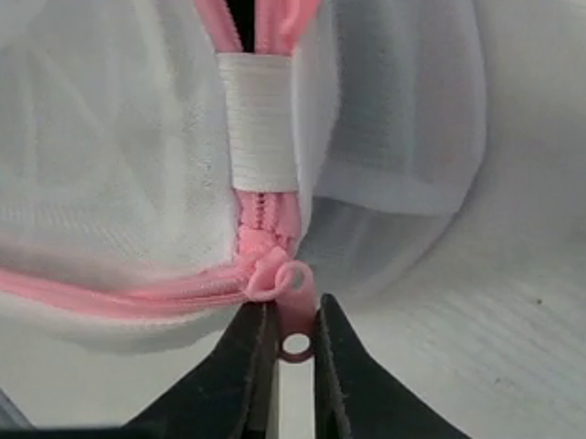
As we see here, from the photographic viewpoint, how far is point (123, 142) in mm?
164

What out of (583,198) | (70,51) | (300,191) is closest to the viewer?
(300,191)

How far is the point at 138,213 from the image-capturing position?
165 millimetres

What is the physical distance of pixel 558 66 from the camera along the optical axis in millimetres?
229

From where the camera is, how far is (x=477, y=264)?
0.247 metres

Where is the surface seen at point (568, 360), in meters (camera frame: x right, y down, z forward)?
(0.085, 0.044, 0.229)

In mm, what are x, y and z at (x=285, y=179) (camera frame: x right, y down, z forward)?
(-1, -7, 137)

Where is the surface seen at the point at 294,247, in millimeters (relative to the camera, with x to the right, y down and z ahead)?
(0, 5, 139)

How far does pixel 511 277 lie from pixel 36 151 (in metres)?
0.150

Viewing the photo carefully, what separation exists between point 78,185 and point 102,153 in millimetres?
13

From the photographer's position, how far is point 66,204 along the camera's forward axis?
181 millimetres

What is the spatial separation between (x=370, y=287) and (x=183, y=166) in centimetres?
13.1

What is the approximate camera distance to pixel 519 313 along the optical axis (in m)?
0.238

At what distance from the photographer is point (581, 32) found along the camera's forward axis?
0.738 ft

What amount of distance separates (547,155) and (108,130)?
13.8 centimetres

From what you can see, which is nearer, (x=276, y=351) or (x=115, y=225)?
(x=276, y=351)

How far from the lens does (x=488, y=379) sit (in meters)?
0.245

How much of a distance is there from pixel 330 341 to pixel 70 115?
0.094 m

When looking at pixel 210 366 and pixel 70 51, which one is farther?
pixel 70 51

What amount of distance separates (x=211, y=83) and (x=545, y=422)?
16.0cm

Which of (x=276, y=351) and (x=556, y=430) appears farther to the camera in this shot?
(x=556, y=430)

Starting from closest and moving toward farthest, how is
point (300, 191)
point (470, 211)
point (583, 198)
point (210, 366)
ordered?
point (210, 366)
point (300, 191)
point (583, 198)
point (470, 211)

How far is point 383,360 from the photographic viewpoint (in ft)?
0.889
